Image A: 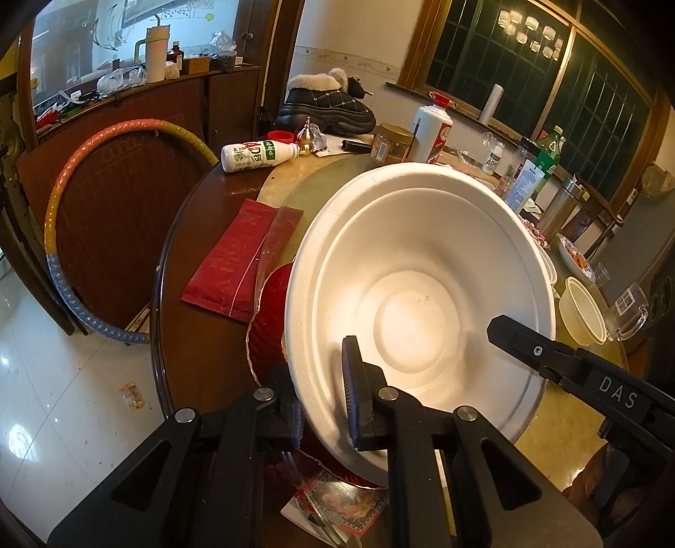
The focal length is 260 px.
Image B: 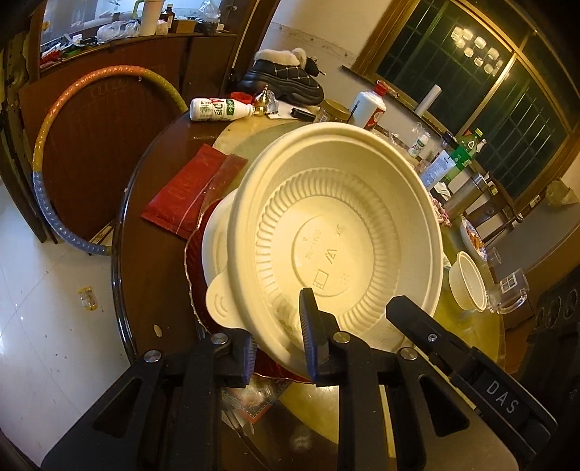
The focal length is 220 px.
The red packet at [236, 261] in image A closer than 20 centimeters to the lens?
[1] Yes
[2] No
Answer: 2
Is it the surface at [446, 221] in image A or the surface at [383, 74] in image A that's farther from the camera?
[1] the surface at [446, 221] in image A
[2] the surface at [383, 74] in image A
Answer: 2
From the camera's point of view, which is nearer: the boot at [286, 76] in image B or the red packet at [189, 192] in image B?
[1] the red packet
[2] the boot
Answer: 1
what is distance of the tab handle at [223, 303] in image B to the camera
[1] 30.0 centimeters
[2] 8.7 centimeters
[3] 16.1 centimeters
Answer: 2
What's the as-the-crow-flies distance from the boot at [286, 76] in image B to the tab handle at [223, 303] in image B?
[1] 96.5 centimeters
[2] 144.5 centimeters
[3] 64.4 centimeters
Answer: 3
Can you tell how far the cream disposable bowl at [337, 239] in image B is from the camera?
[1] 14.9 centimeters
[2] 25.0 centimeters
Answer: 1
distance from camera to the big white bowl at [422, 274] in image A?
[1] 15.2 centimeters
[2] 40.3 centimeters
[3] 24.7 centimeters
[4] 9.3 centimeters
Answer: 1
